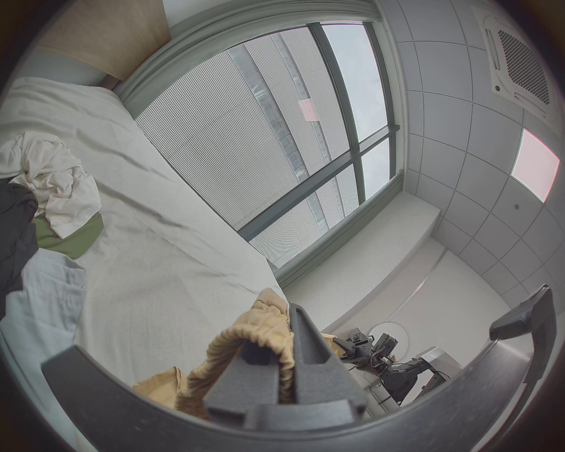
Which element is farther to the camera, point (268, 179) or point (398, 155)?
point (398, 155)

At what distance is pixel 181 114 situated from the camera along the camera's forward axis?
787mm

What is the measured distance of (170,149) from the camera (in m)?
0.875

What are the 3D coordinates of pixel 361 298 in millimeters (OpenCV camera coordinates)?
(991, 907, 1674)

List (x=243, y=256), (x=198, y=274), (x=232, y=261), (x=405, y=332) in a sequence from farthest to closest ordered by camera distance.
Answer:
(x=405, y=332), (x=243, y=256), (x=232, y=261), (x=198, y=274)

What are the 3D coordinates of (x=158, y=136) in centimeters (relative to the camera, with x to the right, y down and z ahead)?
(-86.1, -62.7, 78.0)

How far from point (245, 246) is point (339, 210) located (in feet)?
4.424

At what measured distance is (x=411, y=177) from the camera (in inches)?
77.06

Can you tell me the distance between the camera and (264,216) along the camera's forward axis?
154.8 centimetres

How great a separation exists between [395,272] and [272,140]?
2.352 meters

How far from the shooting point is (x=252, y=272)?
1.008m

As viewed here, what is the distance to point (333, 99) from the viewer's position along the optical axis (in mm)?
1214

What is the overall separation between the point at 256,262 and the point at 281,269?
0.730 meters

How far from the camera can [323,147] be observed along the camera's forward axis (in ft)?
4.867

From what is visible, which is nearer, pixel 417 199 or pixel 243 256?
pixel 243 256

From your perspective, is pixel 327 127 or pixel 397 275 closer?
pixel 327 127

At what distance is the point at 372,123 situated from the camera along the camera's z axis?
5.142 ft

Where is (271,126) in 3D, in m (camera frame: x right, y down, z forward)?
(-0.093, -0.834, 1.142)

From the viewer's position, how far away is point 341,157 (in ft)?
5.312

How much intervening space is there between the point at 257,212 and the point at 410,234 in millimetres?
2176

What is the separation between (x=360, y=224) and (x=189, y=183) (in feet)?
7.273

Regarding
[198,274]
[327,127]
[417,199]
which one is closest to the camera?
[198,274]

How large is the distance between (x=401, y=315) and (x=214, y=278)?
2711 mm
